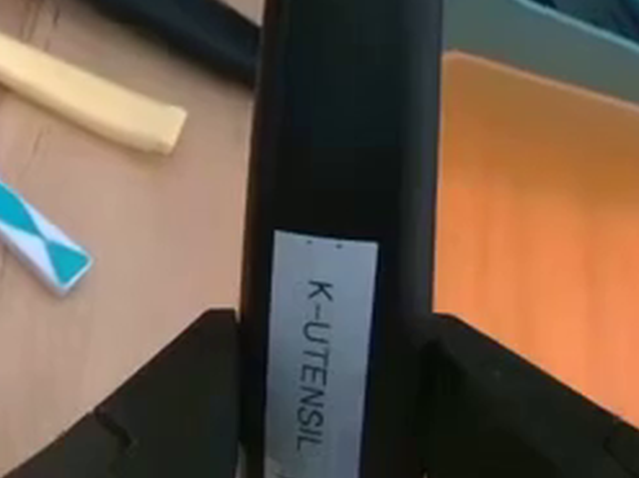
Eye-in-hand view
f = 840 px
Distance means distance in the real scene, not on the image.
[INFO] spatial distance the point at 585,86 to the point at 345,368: 28cm.
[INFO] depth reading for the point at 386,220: 9cm.
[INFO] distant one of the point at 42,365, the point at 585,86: The point at 585,86.
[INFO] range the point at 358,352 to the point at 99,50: 25cm.
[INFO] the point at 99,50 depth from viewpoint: 31cm.
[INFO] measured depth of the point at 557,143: 35cm.
